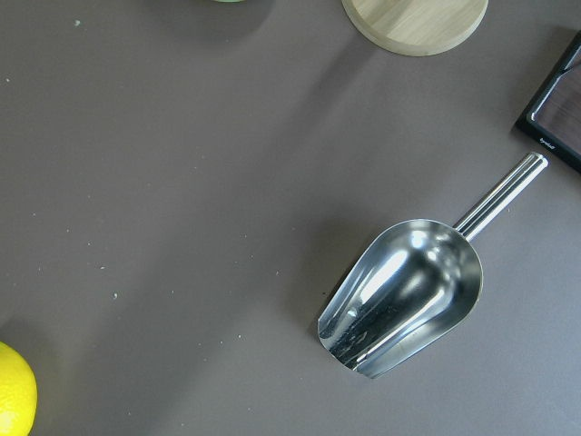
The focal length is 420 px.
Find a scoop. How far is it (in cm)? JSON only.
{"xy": [405, 295], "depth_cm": 35.8}
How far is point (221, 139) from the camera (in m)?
0.387
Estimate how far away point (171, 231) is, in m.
0.374
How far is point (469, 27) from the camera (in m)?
0.406
